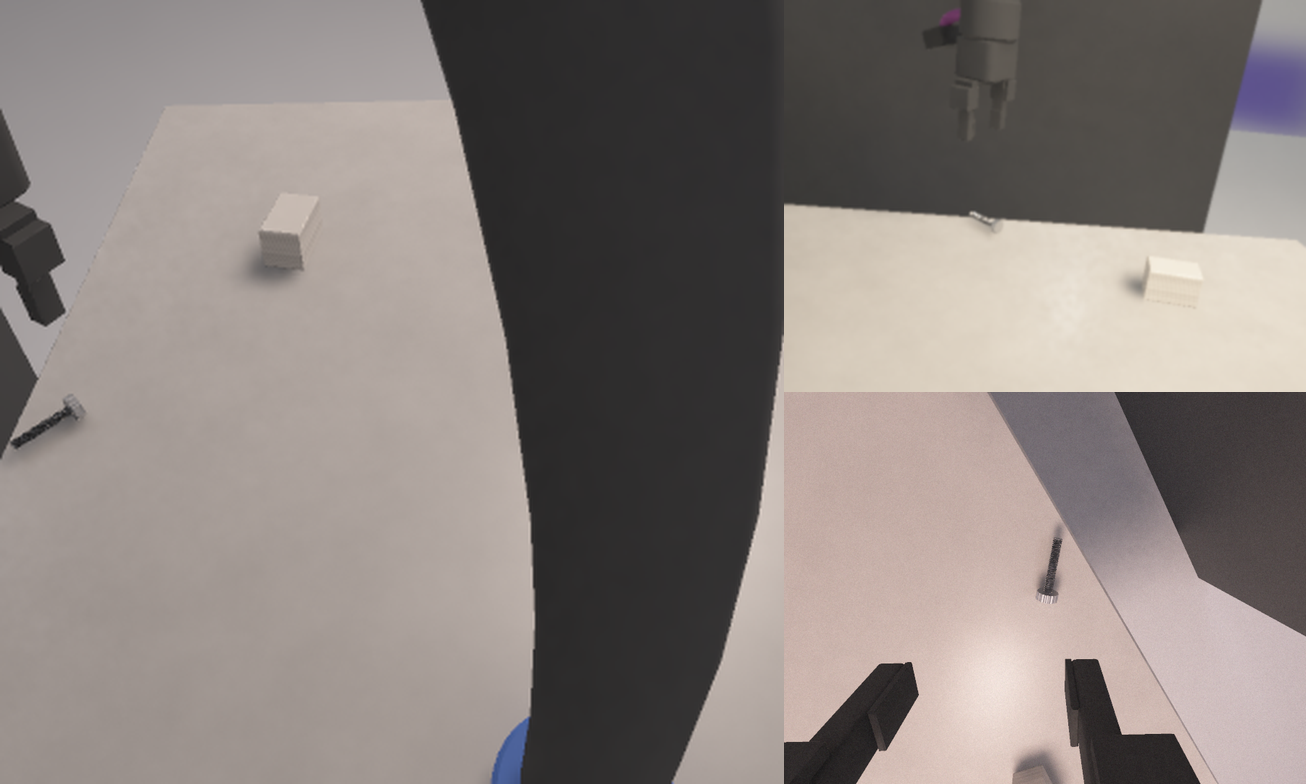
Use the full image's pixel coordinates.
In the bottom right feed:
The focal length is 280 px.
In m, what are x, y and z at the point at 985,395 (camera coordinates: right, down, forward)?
(-0.043, -0.137, 0.198)

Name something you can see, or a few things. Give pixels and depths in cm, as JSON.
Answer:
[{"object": "bolt", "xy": [1048, 590], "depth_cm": 23.5}]

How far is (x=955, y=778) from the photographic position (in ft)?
1.057

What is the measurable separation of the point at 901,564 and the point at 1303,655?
4.918ft

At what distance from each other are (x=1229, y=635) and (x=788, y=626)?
1.276 m

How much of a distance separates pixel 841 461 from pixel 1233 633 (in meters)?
1.275

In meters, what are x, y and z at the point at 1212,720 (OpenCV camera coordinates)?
(0.736, 0.580, 1.225)

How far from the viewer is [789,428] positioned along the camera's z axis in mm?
201

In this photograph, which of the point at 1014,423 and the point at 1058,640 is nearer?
the point at 1058,640

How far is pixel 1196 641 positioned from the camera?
1.089 meters

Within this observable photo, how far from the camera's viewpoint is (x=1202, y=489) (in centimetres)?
65.6

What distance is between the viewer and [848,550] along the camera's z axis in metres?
0.231

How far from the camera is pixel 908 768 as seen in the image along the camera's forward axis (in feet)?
1.033

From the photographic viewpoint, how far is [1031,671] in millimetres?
277

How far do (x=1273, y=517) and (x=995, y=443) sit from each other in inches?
20.88

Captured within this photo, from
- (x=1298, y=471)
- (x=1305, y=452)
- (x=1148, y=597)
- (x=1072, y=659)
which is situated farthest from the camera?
(x=1148, y=597)

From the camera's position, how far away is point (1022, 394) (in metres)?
0.798

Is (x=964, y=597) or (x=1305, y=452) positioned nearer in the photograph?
(x=964, y=597)
